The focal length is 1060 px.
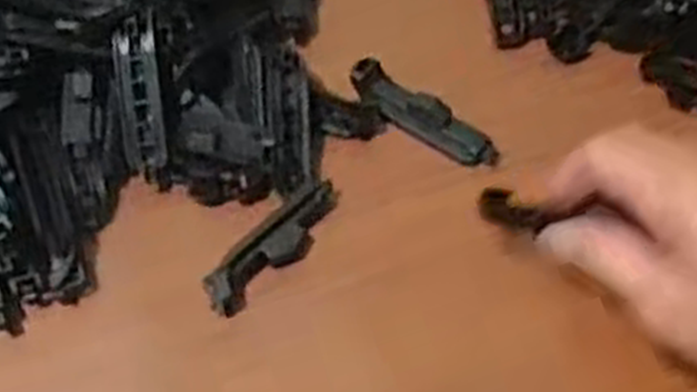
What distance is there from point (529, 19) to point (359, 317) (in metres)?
0.177

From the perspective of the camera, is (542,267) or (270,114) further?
(270,114)

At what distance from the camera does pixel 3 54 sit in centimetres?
44.8

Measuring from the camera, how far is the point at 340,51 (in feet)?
1.720

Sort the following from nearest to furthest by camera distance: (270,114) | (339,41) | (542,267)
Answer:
1. (542,267)
2. (270,114)
3. (339,41)

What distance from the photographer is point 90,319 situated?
447 mm

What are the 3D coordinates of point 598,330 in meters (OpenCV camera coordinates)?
(0.095, 0.052, 0.421)

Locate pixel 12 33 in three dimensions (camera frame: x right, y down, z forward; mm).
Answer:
(-144, -70, 448)

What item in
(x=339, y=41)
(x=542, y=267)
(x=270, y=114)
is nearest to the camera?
(x=542, y=267)

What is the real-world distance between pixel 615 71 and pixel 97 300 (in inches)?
10.23

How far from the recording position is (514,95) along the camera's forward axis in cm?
50.9

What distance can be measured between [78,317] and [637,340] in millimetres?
226

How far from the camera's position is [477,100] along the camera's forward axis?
20.00 inches

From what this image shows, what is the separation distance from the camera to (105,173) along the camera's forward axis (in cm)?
46.8

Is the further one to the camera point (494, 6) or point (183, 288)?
point (494, 6)

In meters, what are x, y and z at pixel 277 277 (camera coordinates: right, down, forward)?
(-0.031, 0.035, 0.460)

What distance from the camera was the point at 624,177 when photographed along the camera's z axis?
0.403 metres

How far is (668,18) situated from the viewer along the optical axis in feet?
1.680

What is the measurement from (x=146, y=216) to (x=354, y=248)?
95 millimetres

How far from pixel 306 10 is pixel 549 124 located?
13.1 centimetres

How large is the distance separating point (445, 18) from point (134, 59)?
0.162m

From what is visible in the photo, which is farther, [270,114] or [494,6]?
[494,6]

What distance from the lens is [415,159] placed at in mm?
481
